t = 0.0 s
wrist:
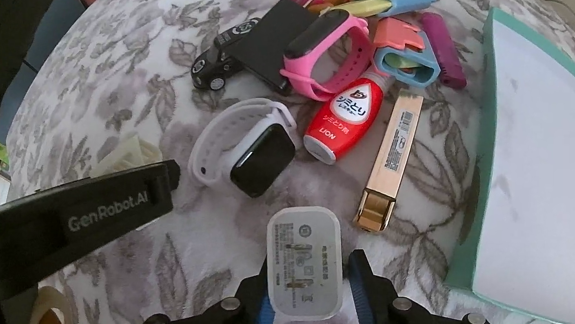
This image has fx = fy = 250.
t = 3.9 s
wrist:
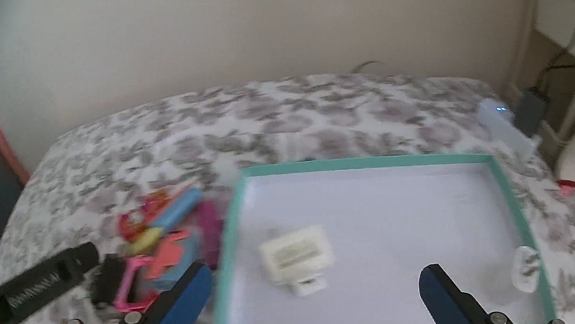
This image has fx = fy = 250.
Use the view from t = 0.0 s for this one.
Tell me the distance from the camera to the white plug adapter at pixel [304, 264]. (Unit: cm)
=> 8.8 cm
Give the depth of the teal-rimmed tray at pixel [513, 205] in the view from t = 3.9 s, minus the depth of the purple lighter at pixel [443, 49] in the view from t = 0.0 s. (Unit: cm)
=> 6.2 cm
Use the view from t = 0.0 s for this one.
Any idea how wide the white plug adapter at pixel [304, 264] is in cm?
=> 2.7 cm
